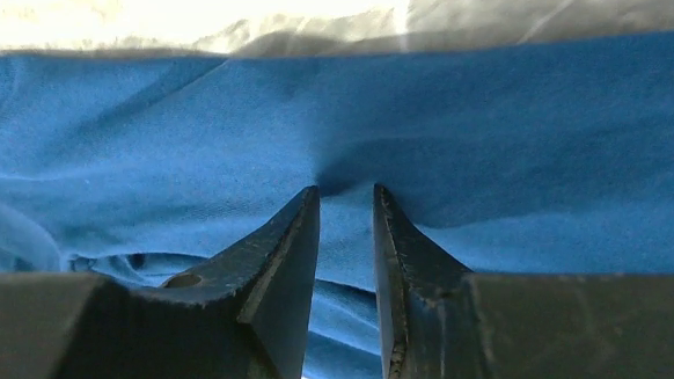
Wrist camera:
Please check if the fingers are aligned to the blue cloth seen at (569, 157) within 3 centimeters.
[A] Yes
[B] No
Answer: [B] No
